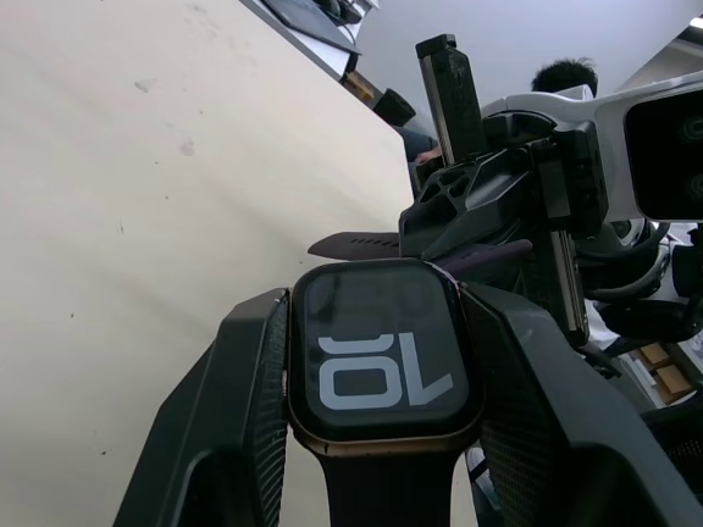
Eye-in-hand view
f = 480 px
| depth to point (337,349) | 88mm. |
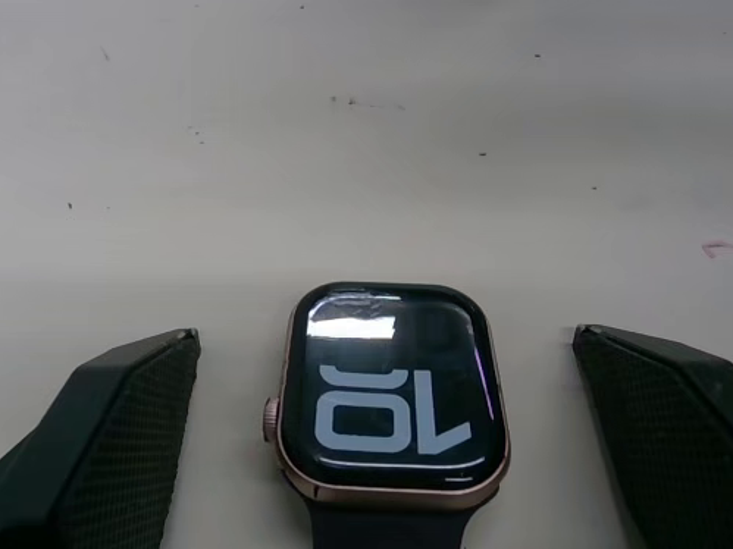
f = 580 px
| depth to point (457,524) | 85mm. |
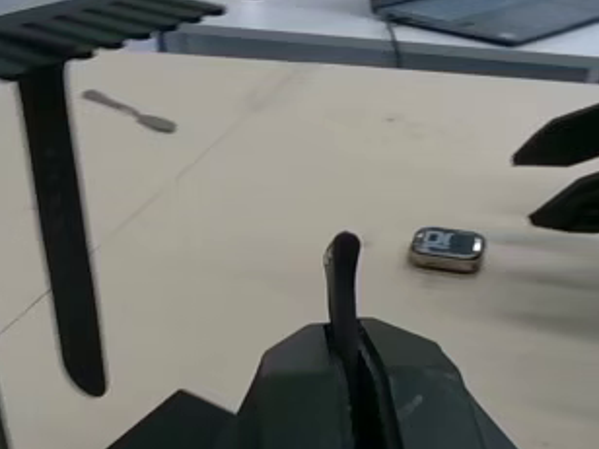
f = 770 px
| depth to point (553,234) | 456mm. |
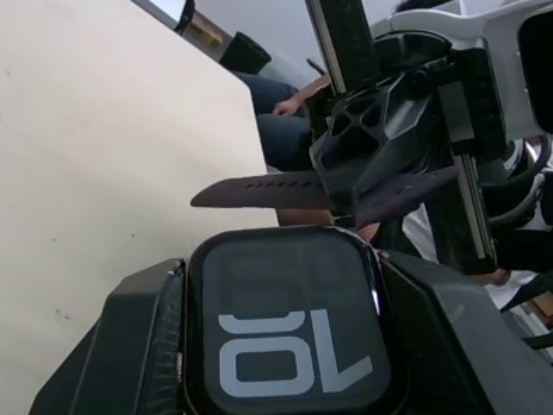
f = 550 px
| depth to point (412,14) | 202mm. |
